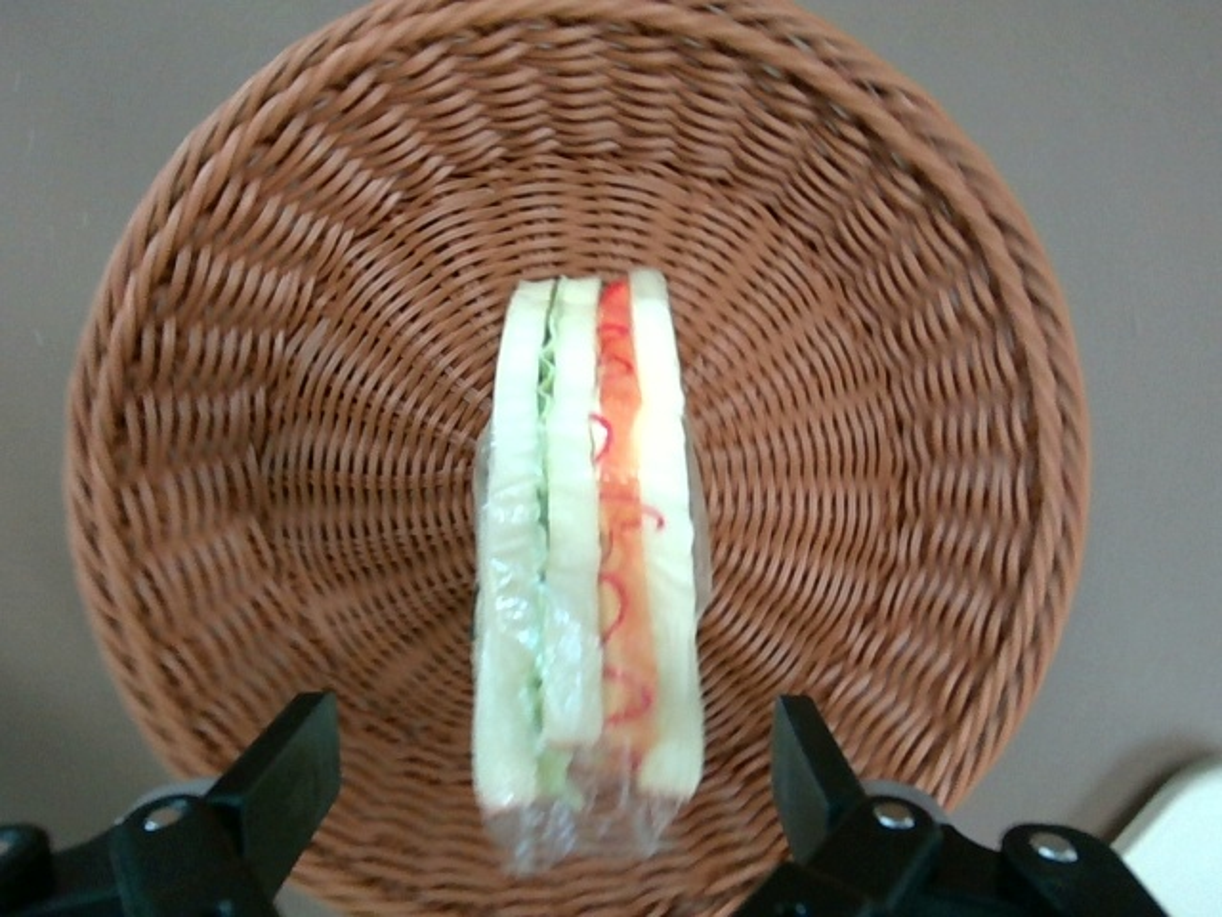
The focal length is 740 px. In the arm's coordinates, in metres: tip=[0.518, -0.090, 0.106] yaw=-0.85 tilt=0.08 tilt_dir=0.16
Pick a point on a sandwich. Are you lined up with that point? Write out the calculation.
Sandwich: at (589, 554)
Going straight down, the gripper lands at: (561, 705)
Offset right in the image ≈ 0.007 m
Offset up in the image ≈ 0.034 m
Image right, in the arm's axes = (cos(yaw), sin(yaw)) = (cos(-0.85), sin(-0.85)) = (0.660, -0.751)
Image up, in the arm's axes = (-sin(yaw), cos(yaw)) = (0.751, 0.660)
Move = offset right × image right + offset up × image up = 0.007 × (0.660, -0.751) + 0.034 × (0.751, 0.660) = (0.030, 0.017) m
Goal = tip + move = (0.518, -0.090) + (0.030, 0.017) = (0.548, -0.073) m
Length of the move = √(0.030² + 0.017²) = 0.034 m
Lined up (within 0.02 m)? 0.034 ≥ 0.02, so no
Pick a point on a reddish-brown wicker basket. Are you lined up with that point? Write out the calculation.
Reddish-brown wicker basket: at (249, 421)
Going straight down, the gripper lands at: (561, 705)
Offset right in the image ≈ -0.104 m
Offset up in the image ≈ 0.061 m
Image right, in the arm's axes = (cos(yaw), sin(yaw)) = (cos(-0.85), sin(-0.85)) = (0.660, -0.751)
Image up, in the arm's axes = (-sin(yaw), cos(yaw)) = (0.751, 0.660)
Move = offset right × image right + offset up × image up = -0.104 × (0.660, -0.751) + 0.061 × (0.751, 0.660) = (-0.023, 0.118) m
Goal = tip + move = (0.518, -0.090) + (-0.023, 0.118) = (0.495, 0.028) m
Length of the move = √((-0.023)² + 0.118²) = 0.120 m
Lined up (within 0.02 m)? 0.120 ≥ 0.02, so no
